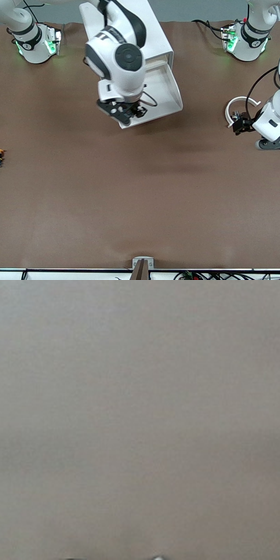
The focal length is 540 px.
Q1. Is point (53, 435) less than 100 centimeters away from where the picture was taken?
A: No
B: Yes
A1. B

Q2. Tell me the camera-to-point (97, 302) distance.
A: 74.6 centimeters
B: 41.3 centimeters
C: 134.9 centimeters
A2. B

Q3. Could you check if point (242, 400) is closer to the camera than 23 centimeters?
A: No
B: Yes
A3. A

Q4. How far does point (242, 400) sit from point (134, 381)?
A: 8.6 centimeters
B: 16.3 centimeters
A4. A

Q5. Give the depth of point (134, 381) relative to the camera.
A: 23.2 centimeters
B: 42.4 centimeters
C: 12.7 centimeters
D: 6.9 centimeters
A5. B

